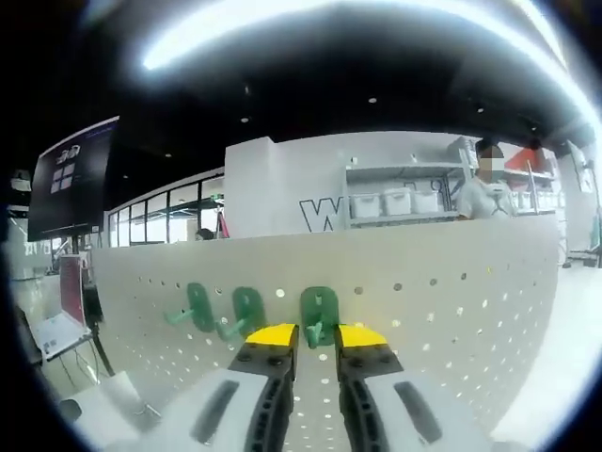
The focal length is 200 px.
Say the depth of the spot at pixel x=345, y=140. Give it in feet. Round it. Spell it out.
=> nine feet
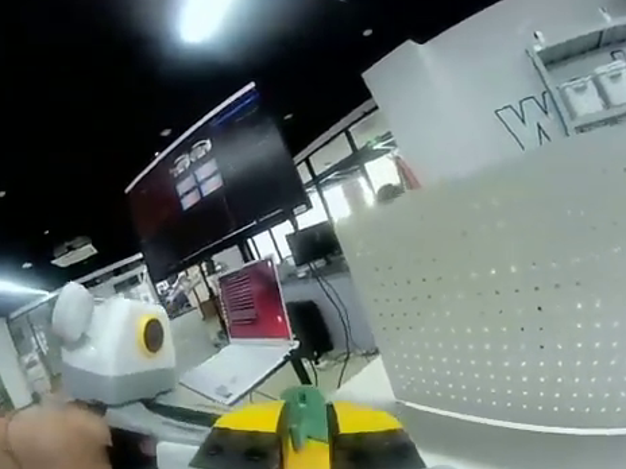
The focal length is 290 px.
Say the depth of the spot at pixel x=510, y=146. Give it in feet. Round it. Spell it out.
=> seven feet
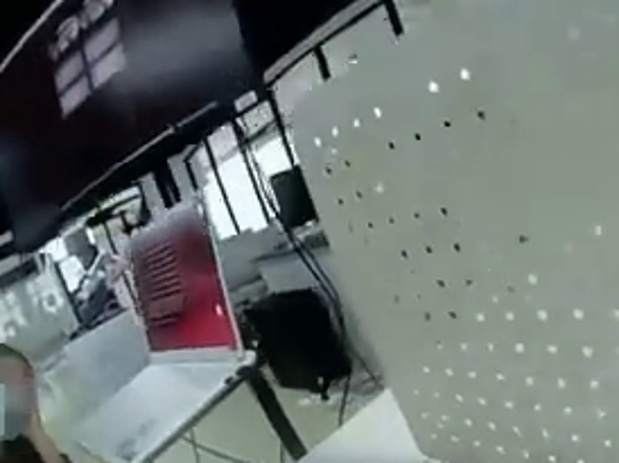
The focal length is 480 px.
Say the depth of the spot at pixel x=299, y=294. Give it in feet. Round it. Spell it out.
=> nine feet
